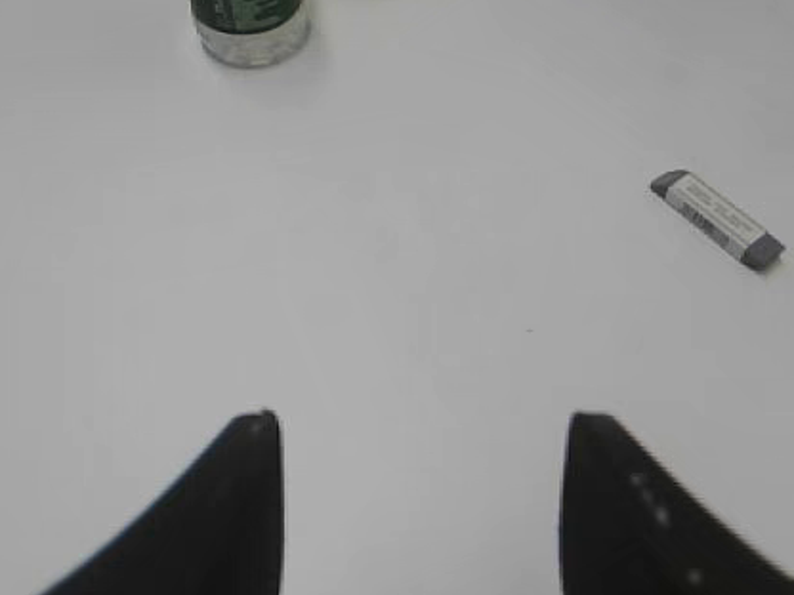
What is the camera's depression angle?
57°
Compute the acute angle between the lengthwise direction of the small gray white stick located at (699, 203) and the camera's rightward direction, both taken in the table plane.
52°
